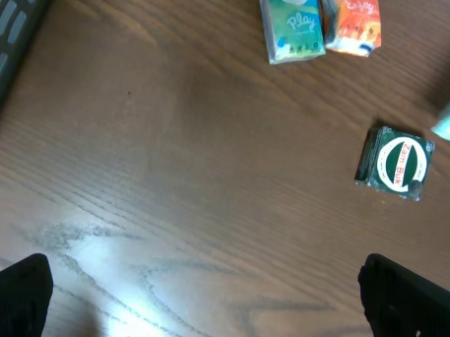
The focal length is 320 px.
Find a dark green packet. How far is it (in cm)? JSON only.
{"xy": [392, 170], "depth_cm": 32.3}
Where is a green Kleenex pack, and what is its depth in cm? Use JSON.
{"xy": [289, 3], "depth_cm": 29.9}
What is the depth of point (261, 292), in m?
0.337
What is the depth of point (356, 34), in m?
0.301
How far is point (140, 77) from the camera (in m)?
0.316
